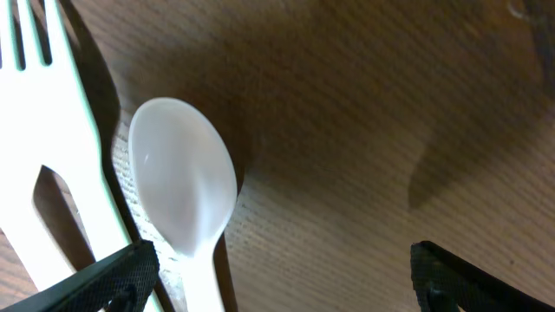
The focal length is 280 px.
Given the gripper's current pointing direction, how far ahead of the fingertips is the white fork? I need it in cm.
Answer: 0.5 centimeters.
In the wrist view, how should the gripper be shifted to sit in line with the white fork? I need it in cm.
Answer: Left by 6.6 centimeters, then up by 4.3 centimeters.
